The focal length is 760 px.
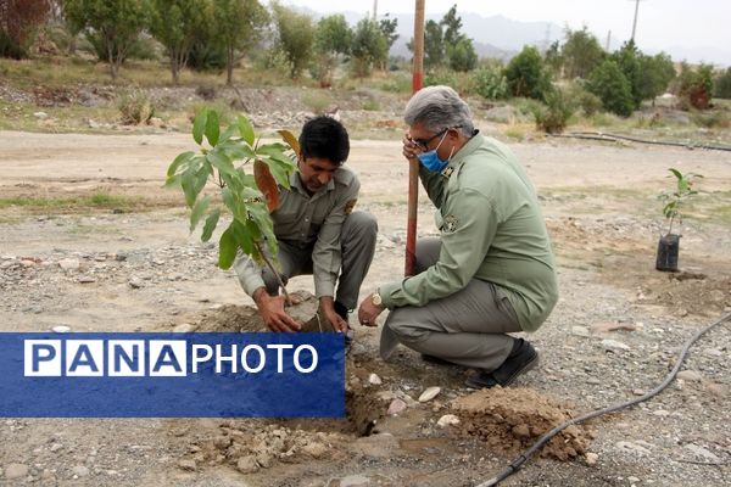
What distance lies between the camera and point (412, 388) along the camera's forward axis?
10.7 ft

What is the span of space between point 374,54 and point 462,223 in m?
28.7

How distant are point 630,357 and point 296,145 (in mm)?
1953

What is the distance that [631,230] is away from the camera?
6.95m

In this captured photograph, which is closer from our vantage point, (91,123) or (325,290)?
(325,290)

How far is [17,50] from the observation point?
22625 millimetres

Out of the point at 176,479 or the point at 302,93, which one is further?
the point at 302,93

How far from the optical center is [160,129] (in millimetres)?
12172

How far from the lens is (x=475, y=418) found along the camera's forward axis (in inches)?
114

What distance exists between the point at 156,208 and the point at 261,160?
4.20m

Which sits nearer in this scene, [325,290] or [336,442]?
[336,442]

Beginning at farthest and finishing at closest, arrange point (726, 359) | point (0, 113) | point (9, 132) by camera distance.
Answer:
point (0, 113) → point (9, 132) → point (726, 359)

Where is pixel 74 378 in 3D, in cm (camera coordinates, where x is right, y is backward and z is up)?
(-121, -315, -56)

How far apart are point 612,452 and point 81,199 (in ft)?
18.5

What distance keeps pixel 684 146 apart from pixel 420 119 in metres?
13.1

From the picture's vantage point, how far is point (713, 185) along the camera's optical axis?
1021cm

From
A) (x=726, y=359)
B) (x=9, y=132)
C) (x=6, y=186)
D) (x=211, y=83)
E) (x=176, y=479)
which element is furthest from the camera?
(x=211, y=83)

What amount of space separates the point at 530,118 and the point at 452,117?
1810 centimetres

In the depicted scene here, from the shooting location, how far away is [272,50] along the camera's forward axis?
26297 millimetres

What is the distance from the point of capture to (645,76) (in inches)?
1124

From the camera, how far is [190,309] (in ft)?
13.4

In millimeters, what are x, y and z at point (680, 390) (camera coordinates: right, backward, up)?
(1406, -3377, -655)

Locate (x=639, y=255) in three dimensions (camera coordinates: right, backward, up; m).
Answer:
(2.21, -6.12, -0.09)
